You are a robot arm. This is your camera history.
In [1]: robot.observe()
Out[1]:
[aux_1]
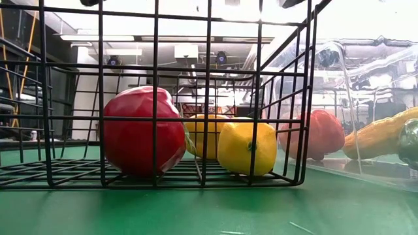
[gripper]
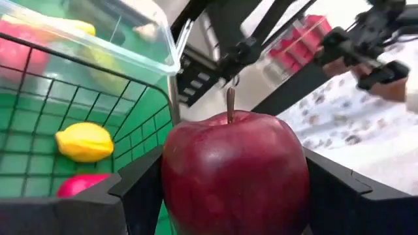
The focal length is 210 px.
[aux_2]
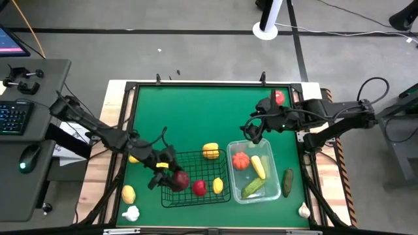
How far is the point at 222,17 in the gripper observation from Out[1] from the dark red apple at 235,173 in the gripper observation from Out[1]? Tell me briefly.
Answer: roughly 139.0 in
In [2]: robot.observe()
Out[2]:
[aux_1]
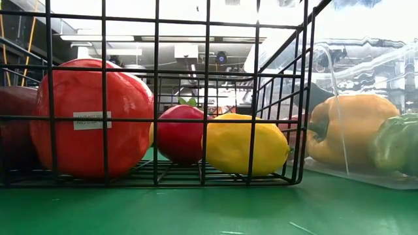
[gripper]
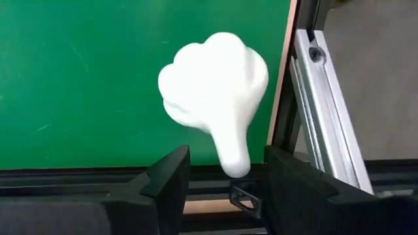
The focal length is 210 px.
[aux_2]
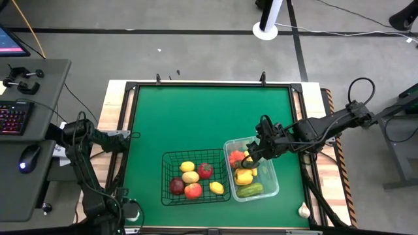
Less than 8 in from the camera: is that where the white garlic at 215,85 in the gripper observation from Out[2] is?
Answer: yes
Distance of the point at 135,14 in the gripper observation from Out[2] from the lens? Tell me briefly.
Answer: Looks like 5.0 in.
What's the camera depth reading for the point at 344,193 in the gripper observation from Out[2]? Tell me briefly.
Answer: Maybe 2.4 in.
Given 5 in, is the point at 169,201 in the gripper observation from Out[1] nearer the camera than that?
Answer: yes
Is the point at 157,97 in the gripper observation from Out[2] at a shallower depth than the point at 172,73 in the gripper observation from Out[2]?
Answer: no
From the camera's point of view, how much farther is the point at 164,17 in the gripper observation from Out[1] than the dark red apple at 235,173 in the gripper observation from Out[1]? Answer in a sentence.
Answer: The point at 164,17 in the gripper observation from Out[1] is farther by 13.2 in.
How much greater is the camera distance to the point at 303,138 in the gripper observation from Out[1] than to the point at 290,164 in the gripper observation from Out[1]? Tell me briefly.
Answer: Estimated 67.8 in.
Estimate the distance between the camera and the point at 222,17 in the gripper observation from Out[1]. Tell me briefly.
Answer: Maybe 127.0 in.
